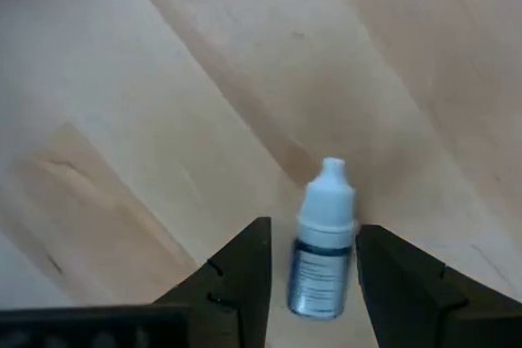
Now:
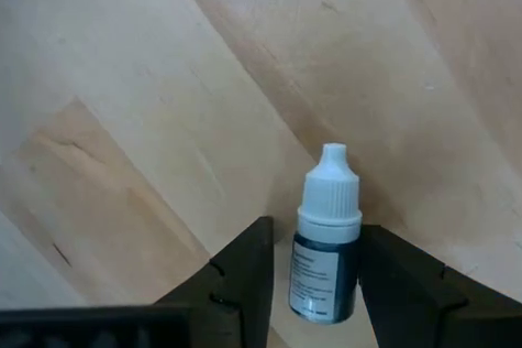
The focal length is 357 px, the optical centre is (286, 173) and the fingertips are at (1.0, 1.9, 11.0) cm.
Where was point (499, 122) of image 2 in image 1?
[454, 137]
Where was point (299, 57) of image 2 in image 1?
[272, 82]
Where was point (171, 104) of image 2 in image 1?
[155, 125]
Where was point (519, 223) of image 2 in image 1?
[474, 225]
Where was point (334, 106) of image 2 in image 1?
[303, 124]
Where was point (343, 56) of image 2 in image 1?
[311, 80]
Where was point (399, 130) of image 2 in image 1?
[364, 145]
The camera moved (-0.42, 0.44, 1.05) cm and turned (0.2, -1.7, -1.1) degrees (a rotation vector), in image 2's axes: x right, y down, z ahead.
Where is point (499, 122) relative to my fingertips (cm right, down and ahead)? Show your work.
Match in image 1: (454, 137)
Lens distortion: small
Corrected for the turn = (454, 137) rotated by (-0.2, 1.7, 1.1) degrees = (468, 141)
Parallax in x = 468 - 499 = -31 px
Pixels from centre = 468 - 286 = 182 px
Depth = (focal length * move right - pixels from centre * move ahead) / parallax = (357 * (-0.42) - 182 * 1.05) / (-31) = (-149.94 - 191.1) / (-31) = -341.04 / (-31) = 11.0 cm
Right of the camera = (x - centre x) * depth / focal length = (499 - 286) * 11.0 / 357 = 6.6 cm
Down from the camera = (y - centre y) * depth / focal length = (122 - 173) * 11.0 / 357 = -1.6 cm
From the fingertips = (right, down, depth) - fingertips = (6.6, -1.6, 11.0) - (1.0, 1.9, 11.0) = (5.6, -3.5, 0.0) cm
Between the fingers? no
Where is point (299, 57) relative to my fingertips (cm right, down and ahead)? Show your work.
Match in image 1: (272, 82)
Lens distortion: small
Corrected for the turn = (272, 82) rotated by (-0.2, 1.7, 1.1) degrees = (284, 83)
Parallax in y = 83 - 57 = 26 px
Pixels from centre = 83 - 173 = -90 px
Depth = (focal length * move down - pixels from centre * move ahead) / parallax = (357 * 0.44 - (-90) * 1.05) / 26 = (157.08 - (-94.5)) / 26 = 251.58 / 26 = 9.7 cm
Right of the camera = (x - centre x) * depth / focal length = (299 - 286) * 9.7 / 357 = 0.4 cm
Down from the camera = (y - centre y) * depth / focal length = (57 - 173) * 9.7 / 357 = -3.2 cm
From the fingertips = (right, down, depth) - fingertips = (0.4, -3.2, 9.7) - (1.0, 1.9, 11.0) = (-0.6, -5.1, -1.3) cm
Between the fingers? no
